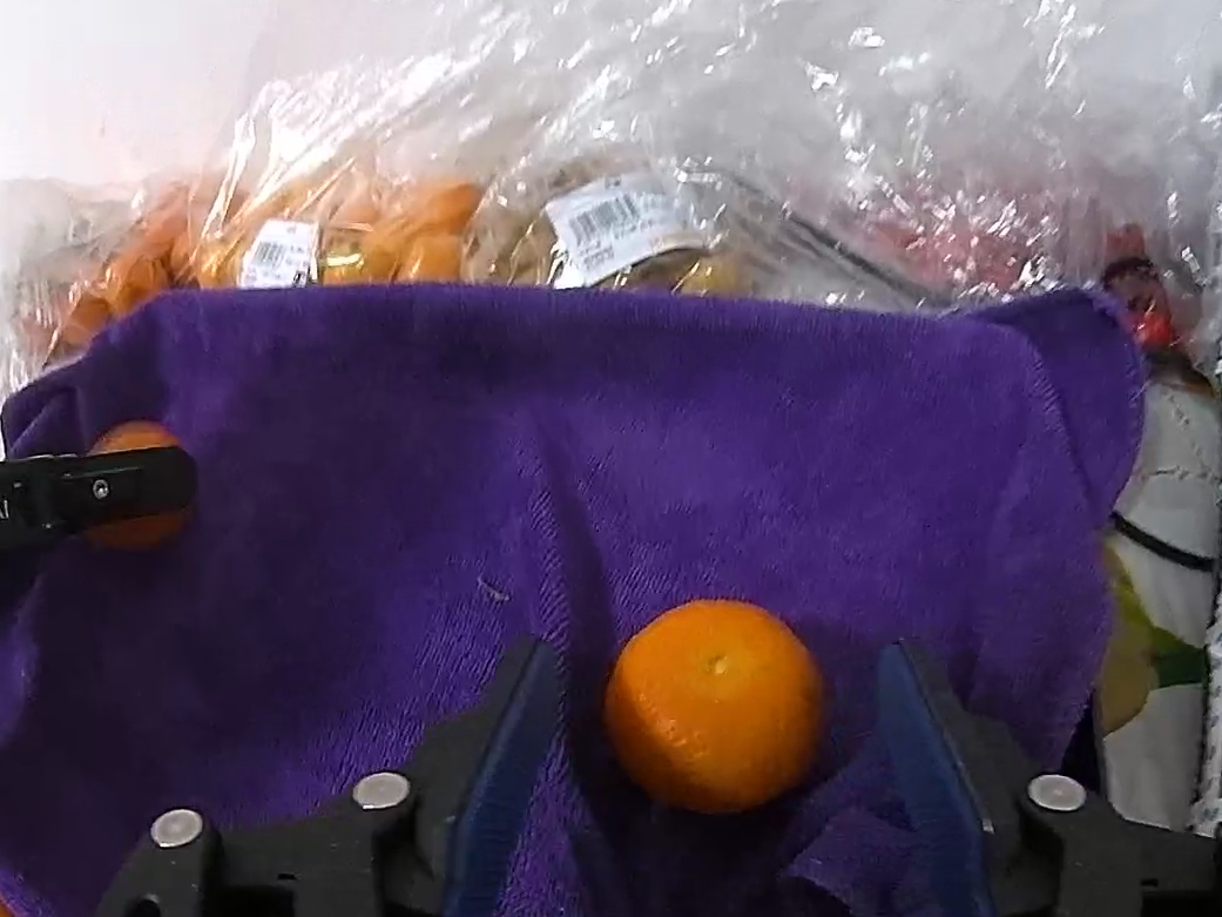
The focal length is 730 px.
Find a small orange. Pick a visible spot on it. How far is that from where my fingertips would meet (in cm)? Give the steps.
Where the fingertips would meet: pixel (723, 667), depth ≈ 12.9 cm
Small orange: pixel (714, 698), depth ≈ 11.7 cm
Ahead = object depth − fingertip depth = 11.7 − 12.9 = -1.2 cm
Right of the fingertips ≈ -0.2 cm
Down from the fingertips ≈ 0.2 cm
Straight-line distance = √(ahead² + right² + down²) = √((-1.2)² + (-0.2)² + 0.2²) = 1.2 cm
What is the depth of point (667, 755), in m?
0.12
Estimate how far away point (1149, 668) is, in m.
0.15
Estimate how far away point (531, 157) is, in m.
0.26
